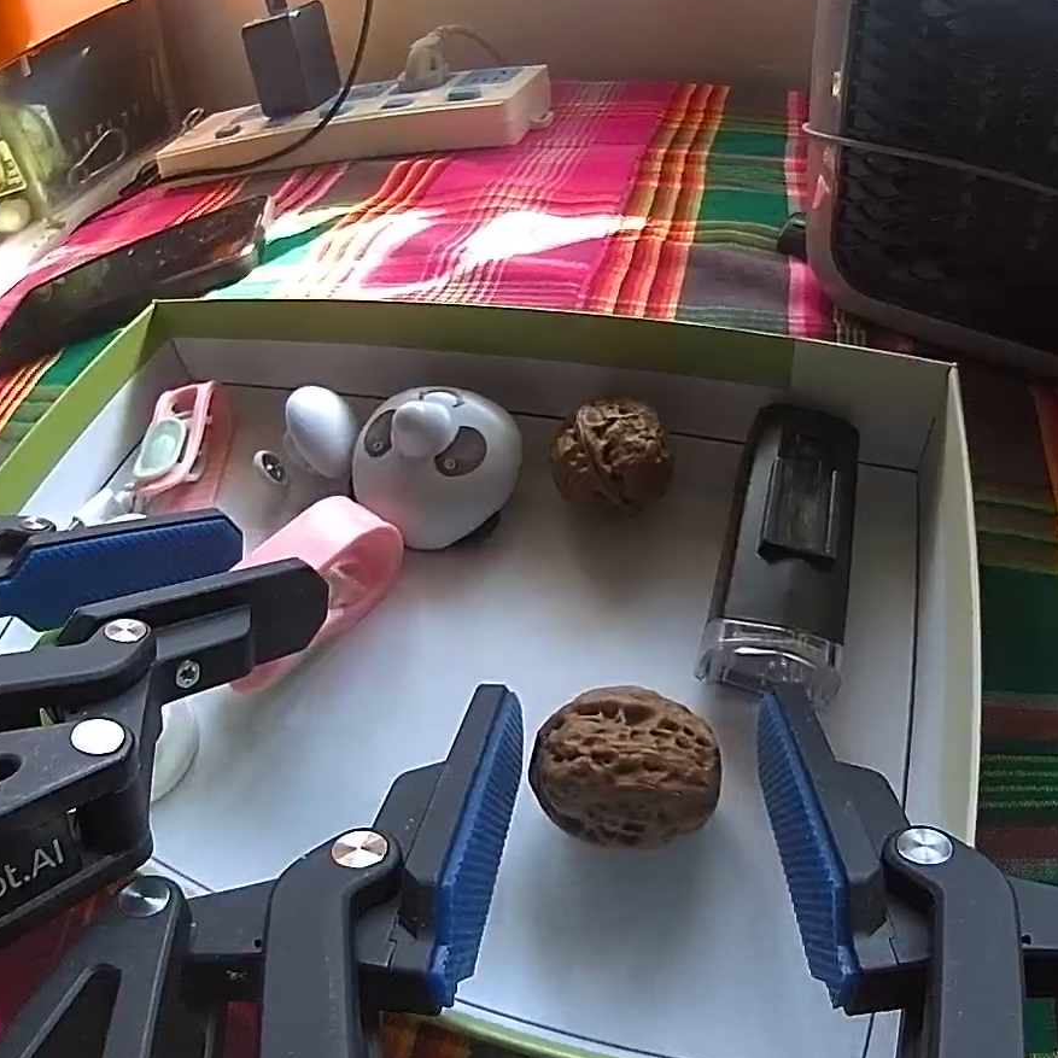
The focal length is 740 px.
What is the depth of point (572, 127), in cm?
35.8
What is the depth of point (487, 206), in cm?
29.0
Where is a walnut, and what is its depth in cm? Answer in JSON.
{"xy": [621, 764], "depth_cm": 11.0}
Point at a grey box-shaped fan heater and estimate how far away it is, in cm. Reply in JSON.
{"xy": [1016, 88], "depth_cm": 14.5}
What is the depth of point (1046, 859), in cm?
11.7
